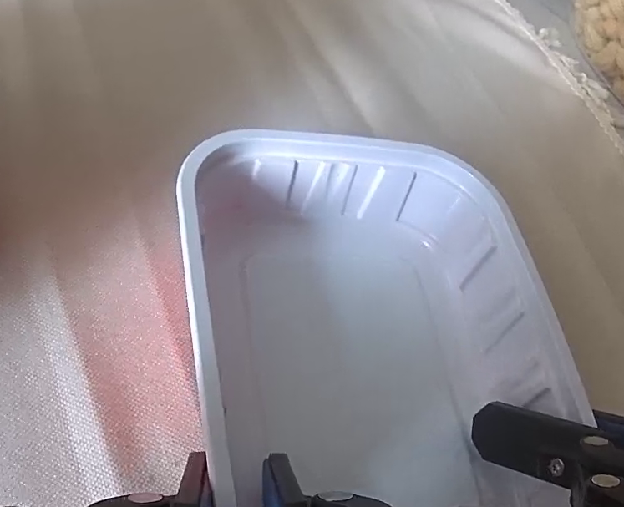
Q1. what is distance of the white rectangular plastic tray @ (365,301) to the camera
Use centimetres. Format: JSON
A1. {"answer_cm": 21.0}

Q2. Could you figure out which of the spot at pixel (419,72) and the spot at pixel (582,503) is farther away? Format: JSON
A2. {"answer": "spot at pixel (419,72)"}

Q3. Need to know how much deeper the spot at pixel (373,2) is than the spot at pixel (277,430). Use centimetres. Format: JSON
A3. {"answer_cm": 19.0}

